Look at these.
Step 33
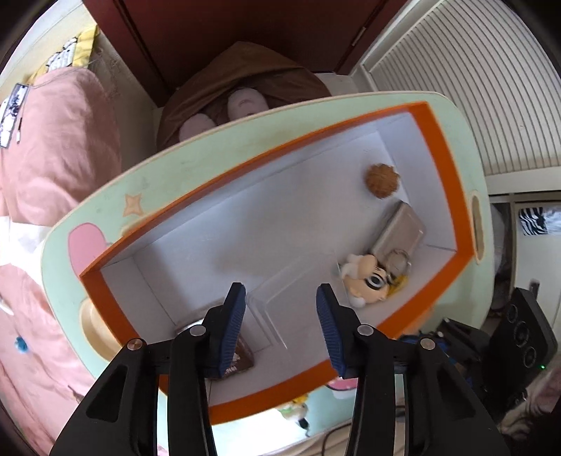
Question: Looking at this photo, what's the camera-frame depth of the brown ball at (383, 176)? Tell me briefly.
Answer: About 15.2 cm.

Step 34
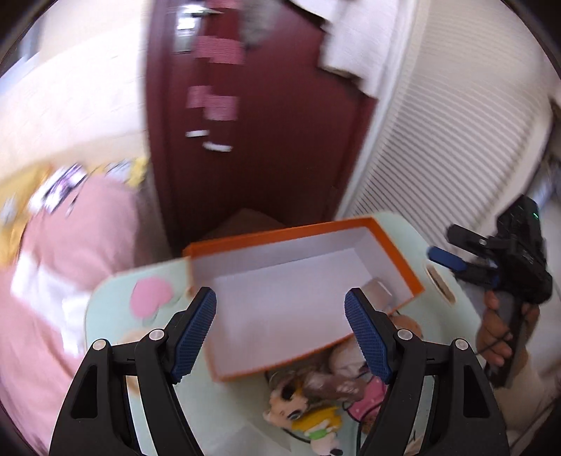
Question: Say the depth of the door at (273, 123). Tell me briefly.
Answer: Roughly 64.2 cm from the viewpoint.

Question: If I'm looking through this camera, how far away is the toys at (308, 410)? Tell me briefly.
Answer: Depth: 14.0 cm.

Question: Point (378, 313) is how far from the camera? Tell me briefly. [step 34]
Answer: Approximately 8.8 cm.

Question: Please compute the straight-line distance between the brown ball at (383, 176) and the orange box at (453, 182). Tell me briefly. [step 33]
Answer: About 6.0 cm apart.

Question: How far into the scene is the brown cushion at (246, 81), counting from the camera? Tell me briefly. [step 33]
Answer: It's roughly 50.4 cm from the lens.

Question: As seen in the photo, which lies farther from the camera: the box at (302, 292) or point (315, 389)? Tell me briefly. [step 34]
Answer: The box at (302, 292) is further.

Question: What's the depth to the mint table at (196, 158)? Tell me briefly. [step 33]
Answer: Maybe 14.7 cm.

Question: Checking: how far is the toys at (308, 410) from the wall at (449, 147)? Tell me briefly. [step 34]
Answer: They're about 74.1 cm apart.

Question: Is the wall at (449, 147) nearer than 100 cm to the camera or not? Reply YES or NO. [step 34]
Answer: YES

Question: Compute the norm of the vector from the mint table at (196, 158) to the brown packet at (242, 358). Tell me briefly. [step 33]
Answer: Straight line: 15.2 cm.

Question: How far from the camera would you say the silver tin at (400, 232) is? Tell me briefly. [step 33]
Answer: Roughly 15.3 cm from the viewpoint.

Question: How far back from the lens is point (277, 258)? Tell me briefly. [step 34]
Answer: The camera is 25.5 cm from point (277, 258).

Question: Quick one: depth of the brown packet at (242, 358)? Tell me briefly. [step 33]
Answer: Close to 13.8 cm.

